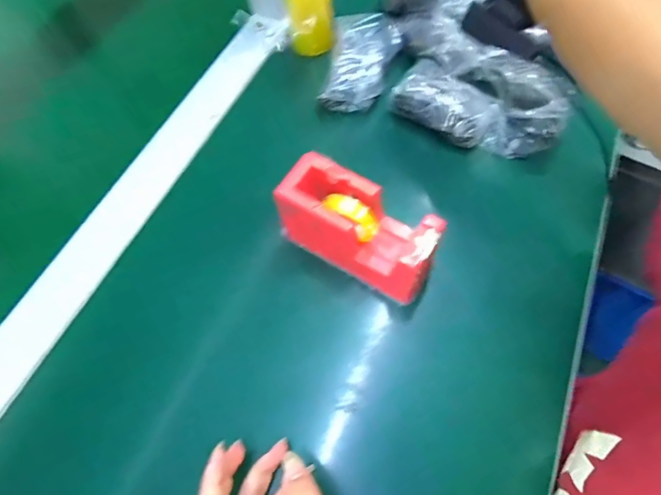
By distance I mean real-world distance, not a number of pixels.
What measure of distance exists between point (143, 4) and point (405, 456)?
0.84m

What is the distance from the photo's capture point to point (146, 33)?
2.618ft

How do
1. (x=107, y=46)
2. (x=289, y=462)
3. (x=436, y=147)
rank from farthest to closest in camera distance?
(x=107, y=46) > (x=436, y=147) > (x=289, y=462)

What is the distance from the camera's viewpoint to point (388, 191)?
472mm

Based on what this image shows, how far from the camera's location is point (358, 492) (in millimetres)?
333

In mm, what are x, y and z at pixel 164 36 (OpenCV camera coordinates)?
(-306, -397, 813)

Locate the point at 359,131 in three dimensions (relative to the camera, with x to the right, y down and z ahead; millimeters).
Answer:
(34, -131, 467)

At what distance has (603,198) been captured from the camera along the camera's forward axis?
1.262ft

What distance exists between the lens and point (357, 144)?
474 mm

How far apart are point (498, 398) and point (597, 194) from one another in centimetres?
21.6

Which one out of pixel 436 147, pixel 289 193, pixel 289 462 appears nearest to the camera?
pixel 289 462

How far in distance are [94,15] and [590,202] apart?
82.1 cm

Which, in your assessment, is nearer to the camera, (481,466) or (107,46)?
(481,466)

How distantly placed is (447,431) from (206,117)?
404mm

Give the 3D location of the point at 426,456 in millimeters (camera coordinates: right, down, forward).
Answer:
(81, 174, 347)

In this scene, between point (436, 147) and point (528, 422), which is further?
point (436, 147)

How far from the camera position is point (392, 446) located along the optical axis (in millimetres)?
351

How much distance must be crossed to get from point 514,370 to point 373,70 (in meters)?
0.33

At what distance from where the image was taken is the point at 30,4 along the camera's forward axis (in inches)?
27.09

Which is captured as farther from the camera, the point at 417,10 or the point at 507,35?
the point at 417,10

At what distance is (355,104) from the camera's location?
0.44 meters

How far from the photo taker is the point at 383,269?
1.098 feet

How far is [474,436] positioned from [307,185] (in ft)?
0.82
